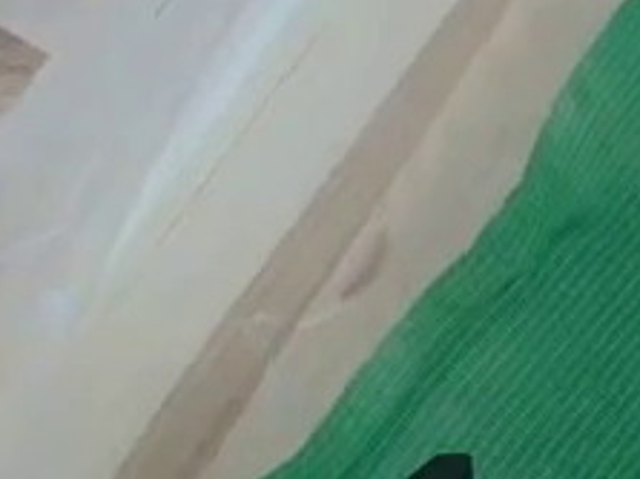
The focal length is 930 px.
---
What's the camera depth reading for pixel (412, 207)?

About 217 mm.

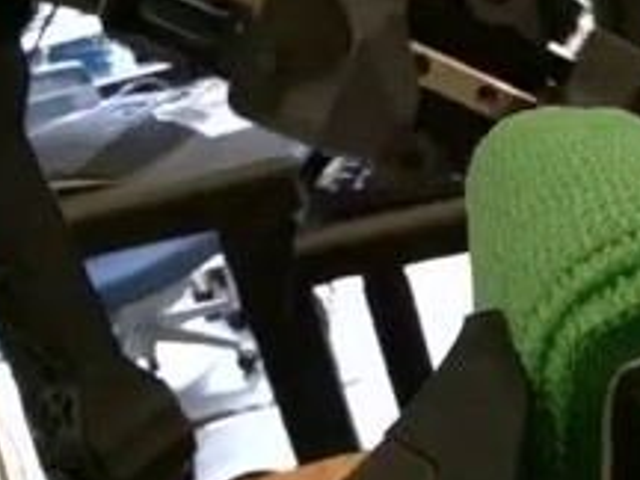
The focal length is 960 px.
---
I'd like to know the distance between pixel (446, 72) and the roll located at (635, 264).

About 199 mm.

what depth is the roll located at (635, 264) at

About 89 mm.

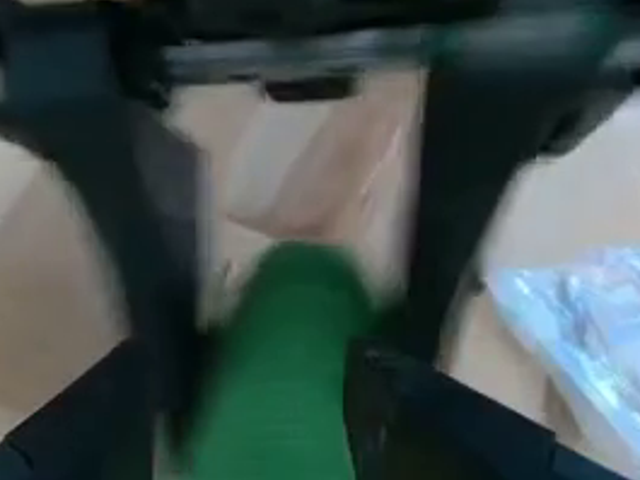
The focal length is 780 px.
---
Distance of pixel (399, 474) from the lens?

About 86 mm.

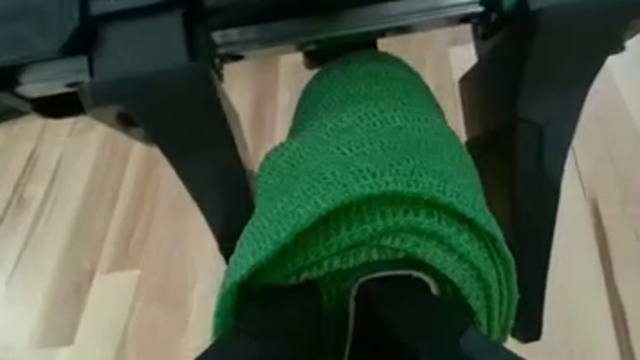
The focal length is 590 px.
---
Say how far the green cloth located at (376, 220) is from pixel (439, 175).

About 15 mm.

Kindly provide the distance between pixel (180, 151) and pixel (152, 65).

About 22 mm.

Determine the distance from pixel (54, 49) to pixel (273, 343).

About 91 mm.

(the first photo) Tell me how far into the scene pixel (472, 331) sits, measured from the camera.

About 204 mm.

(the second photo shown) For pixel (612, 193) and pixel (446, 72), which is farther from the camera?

Pixel (446, 72).

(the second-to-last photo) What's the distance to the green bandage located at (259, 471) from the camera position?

About 126 mm.

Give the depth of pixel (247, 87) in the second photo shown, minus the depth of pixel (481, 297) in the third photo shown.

44 mm.

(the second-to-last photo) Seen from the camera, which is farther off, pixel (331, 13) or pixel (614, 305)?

Pixel (614, 305).

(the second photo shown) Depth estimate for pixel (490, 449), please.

About 73 mm.

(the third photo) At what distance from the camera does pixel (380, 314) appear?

About 158 mm.

